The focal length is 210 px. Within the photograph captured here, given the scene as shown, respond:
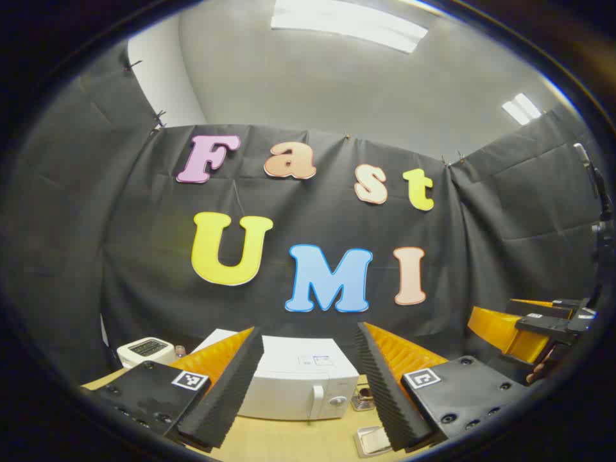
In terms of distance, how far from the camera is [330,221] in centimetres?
89.2

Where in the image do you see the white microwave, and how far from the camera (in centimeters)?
(299,385), 34.8 centimeters

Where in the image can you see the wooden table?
(293, 439)

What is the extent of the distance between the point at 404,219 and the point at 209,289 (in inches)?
37.84

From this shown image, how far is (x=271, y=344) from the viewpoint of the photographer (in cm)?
55.8

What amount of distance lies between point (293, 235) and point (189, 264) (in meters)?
0.46

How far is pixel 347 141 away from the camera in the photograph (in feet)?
3.45

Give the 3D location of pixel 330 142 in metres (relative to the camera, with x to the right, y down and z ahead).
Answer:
(0.121, -0.549, 1.026)

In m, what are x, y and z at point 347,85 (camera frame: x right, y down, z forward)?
(0.401, -1.692, 1.556)

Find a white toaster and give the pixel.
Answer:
(147, 350)

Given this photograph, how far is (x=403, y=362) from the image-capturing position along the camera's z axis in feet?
0.26

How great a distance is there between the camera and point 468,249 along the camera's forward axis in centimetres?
85.2

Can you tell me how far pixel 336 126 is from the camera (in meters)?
2.16

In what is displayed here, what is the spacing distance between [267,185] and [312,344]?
0.76 metres

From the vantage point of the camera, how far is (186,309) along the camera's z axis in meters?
0.67

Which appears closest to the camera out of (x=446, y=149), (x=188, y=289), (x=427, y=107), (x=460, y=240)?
(x=188, y=289)

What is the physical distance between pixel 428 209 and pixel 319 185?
0.62 m

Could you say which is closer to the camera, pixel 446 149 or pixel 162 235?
pixel 162 235

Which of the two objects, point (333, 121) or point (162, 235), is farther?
point (333, 121)

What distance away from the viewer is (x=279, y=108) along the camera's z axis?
1984 mm
